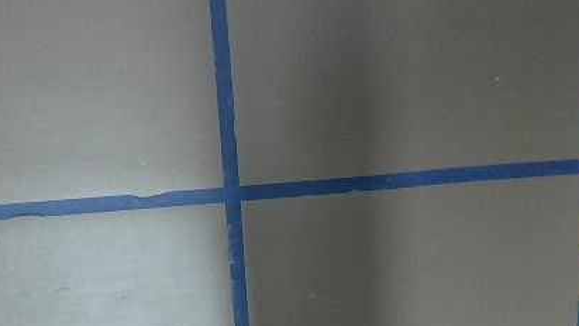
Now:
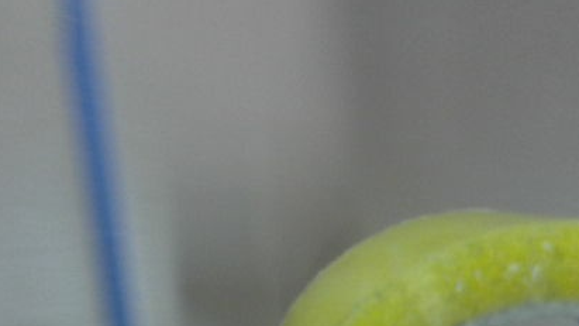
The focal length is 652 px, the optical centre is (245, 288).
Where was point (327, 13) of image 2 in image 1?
out of view
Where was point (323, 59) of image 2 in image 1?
out of view
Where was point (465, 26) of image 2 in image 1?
out of view
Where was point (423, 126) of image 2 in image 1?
out of view
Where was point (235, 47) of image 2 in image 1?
out of view
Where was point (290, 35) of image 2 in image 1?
out of view
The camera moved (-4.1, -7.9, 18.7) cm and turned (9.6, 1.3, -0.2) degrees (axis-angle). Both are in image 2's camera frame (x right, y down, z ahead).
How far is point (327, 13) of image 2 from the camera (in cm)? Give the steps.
Same point in image 1: out of view, so can't triangulate
Depth: about 22.6 cm
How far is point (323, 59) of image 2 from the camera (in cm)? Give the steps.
Same point in image 1: out of view, so can't triangulate
Depth: about 22.7 cm
